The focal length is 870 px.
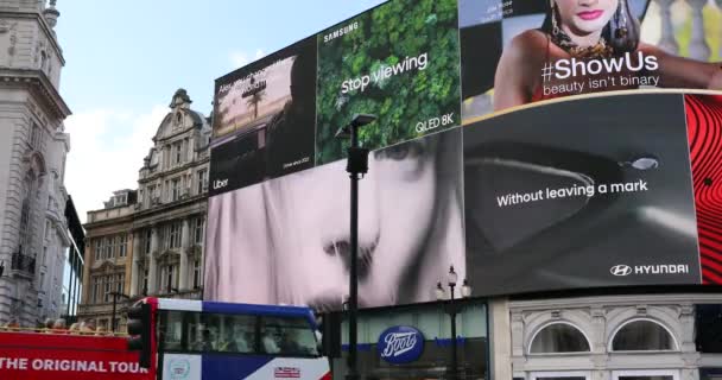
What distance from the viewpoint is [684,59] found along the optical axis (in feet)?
111

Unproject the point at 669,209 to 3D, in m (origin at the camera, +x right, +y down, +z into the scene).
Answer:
(11.42, 0.73, 32.38)

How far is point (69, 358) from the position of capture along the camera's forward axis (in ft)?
64.5

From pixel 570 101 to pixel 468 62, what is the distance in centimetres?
547

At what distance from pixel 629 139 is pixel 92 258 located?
4836 centimetres

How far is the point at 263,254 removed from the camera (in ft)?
150

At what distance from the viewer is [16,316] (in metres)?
48.4

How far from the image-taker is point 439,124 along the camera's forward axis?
3869 cm

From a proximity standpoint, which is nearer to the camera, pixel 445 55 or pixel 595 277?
pixel 595 277

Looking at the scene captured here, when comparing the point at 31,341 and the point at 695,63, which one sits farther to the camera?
the point at 695,63

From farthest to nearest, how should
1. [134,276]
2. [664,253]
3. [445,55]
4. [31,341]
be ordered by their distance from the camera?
[134,276]
[445,55]
[664,253]
[31,341]

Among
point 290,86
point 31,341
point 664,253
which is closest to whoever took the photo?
point 31,341

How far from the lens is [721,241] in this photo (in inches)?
1251

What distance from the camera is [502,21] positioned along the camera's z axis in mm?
37406

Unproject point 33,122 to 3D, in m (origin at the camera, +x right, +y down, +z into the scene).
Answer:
(-19.39, -3.98, 51.78)

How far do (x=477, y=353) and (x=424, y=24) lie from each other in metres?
15.4

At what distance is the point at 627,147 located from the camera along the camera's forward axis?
33.5m

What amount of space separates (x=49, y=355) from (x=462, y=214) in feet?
68.1

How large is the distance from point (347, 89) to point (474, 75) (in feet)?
27.2

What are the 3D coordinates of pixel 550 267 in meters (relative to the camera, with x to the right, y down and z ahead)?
(7.30, 3.00, 33.66)

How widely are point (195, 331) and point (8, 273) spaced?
30.8m

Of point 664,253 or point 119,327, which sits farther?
point 119,327

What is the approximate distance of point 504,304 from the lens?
35.5 m
